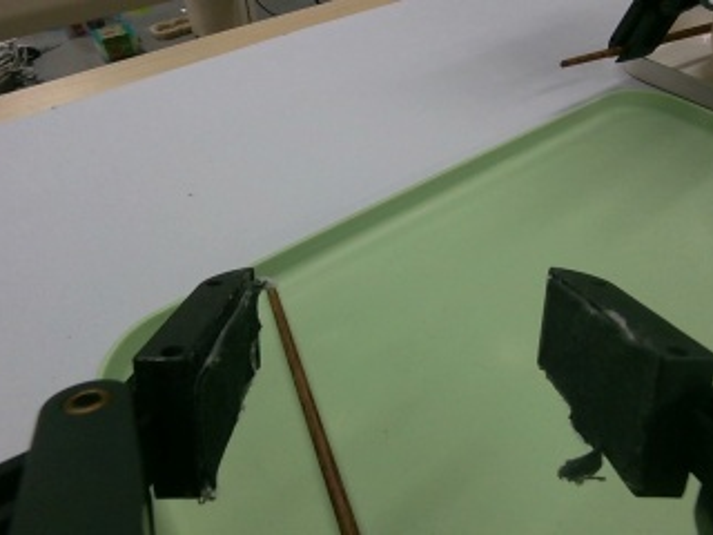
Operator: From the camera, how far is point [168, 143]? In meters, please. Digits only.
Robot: 0.351
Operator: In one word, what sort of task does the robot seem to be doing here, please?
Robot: Manipulation
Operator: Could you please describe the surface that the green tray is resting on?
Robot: The tray is resting on a plain white tabletop with a light wooden edge.
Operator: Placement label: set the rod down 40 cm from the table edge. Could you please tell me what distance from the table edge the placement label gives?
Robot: 40 cm
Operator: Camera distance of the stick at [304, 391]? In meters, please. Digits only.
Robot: 0.198
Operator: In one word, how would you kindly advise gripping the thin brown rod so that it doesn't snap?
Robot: Gently
